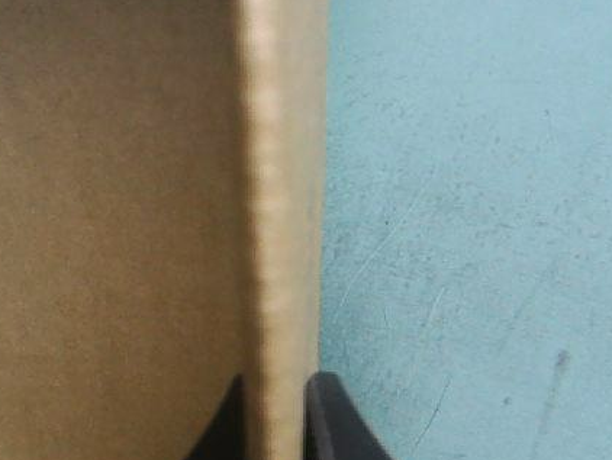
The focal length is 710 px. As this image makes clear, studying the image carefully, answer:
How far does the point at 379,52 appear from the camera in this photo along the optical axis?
451 mm

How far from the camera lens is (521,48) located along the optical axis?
450mm

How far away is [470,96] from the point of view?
0.44 metres

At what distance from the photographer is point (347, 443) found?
9.7 cm

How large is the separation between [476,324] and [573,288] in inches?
2.29

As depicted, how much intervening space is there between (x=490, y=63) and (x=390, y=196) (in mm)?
107

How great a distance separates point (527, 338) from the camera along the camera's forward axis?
0.40 meters

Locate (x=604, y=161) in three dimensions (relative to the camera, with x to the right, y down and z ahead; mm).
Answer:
(173, -40, 427)

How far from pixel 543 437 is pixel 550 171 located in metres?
0.15

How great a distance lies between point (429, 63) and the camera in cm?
44.8

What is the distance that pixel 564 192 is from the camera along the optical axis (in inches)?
16.62

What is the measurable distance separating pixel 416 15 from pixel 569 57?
0.10 meters

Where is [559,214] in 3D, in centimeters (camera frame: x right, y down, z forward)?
(14.5, -0.9, 41.9)

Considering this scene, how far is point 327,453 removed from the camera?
0.09 m

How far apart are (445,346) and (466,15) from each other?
209mm

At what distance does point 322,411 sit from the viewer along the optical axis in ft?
0.34

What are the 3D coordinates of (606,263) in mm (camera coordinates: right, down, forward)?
(168, 19, 410)
